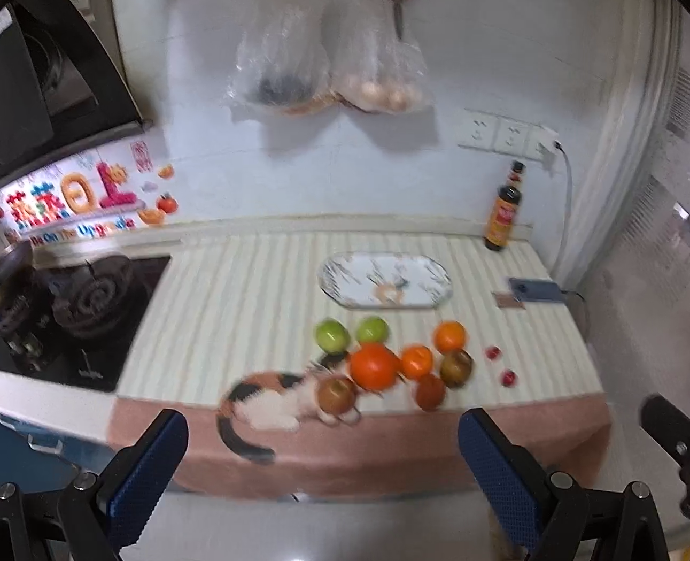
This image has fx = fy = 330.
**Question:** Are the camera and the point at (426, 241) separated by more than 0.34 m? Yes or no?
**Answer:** Yes.

